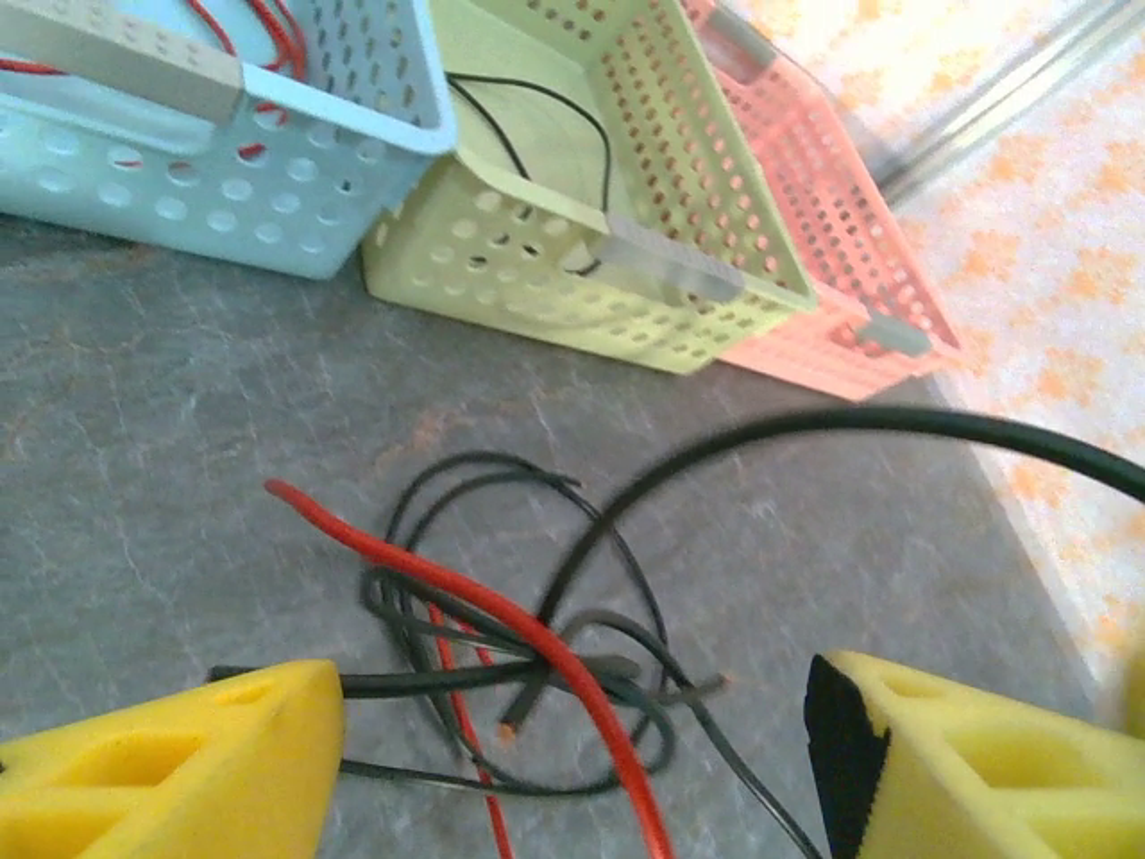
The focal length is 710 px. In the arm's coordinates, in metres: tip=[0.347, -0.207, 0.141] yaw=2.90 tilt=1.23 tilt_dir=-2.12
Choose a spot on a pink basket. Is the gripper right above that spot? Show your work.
Pink basket: at (877, 331)
Where the gripper would land: (246, 821)
Error right in the picture ≈ 0.256 m
Error up in the picture ≈ 0.264 m
Picture right, in the arm's axes = (cos(yaw), sin(yaw)) = (cos(2.90), sin(2.90)) = (-0.971, 0.239)
Picture up, in the arm's axes = (-sin(yaw), cos(yaw)) = (-0.239, -0.971)
Move = error right × picture right + error up × picture up = 0.256 × (-0.971, 0.239) + 0.264 × (-0.239, -0.971) = (-0.312, -0.195) m
New position = tip + move = (0.347, -0.207) + (-0.312, -0.195) = (0.035, -0.402) m
Length of the move = √((-0.312)² + (-0.195)²) = 0.368 m
Lined up (within 0.02 m)? 0.368 ≥ 0.02, so no
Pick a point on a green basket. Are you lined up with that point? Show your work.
Green basket: at (698, 269)
Where the gripper would land: (246, 821)
Error right in the picture ≈ 0.094 m
Error up in the picture ≈ 0.193 m
Picture right, in the arm's axes = (cos(yaw), sin(yaw)) = (cos(2.90), sin(2.90)) = (-0.971, 0.239)
Picture up, in the arm's axes = (-sin(yaw), cos(yaw)) = (-0.239, -0.971)
Move = error right × picture right + error up × picture up = 0.094 × (-0.971, 0.239) + 0.193 × (-0.239, -0.971) = (-0.137, -0.165) m
New position = tip + move = (0.347, -0.207) + (-0.137, -0.165) = (0.210, -0.372) m
Length of the move = √((-0.137)² + (-0.165)²) = 0.214 m
Lined up (within 0.02 m)? 0.214 ≥ 0.02, so no
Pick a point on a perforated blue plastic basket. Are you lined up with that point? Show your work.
Perforated blue plastic basket: at (256, 188)
Where the gripper would land: (246, 821)
Error right in the picture ≈ -0.058 m
Error up in the picture ≈ 0.158 m
Picture right, in the arm's axes = (cos(yaw), sin(yaw)) = (cos(2.90), sin(2.90)) = (-0.971, 0.239)
Picture up, in the arm's axes = (-sin(yaw), cos(yaw)) = (-0.239, -0.971)
Move = error right × picture right + error up × picture up = -0.058 × (-0.971, 0.239) + 0.158 × (-0.239, -0.971) = (0.019, -0.167) m
New position = tip + move = (0.347, -0.207) + (0.019, -0.167) = (0.366, -0.374) m
Length of the move = √(0.019² + (-0.167)²) = 0.168 m
Lined up (within 0.02 m)? 0.168 ≥ 0.02, so no
